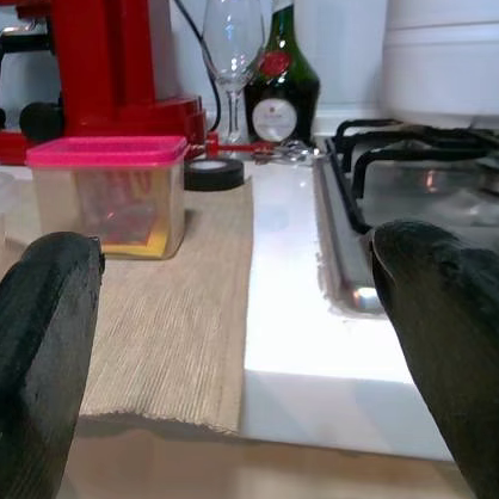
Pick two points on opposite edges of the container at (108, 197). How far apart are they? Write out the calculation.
Physical span ~ 9.6 cm
Edges: (37, 197), (182, 197)
Span in pixels = 182 - 37 = 145 px
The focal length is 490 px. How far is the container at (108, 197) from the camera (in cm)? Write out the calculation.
Depth = focal length * physical span / span in pixels = 490 * 9.6 / 145 = 32.4 cm
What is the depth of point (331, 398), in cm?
19.7
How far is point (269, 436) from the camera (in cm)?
20.8
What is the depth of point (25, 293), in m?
0.070
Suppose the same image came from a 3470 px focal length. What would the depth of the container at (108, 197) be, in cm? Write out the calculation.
Depth = focal length * physical span / span in pixels = 3470 * 9.6 / 145 = 229.7 cm
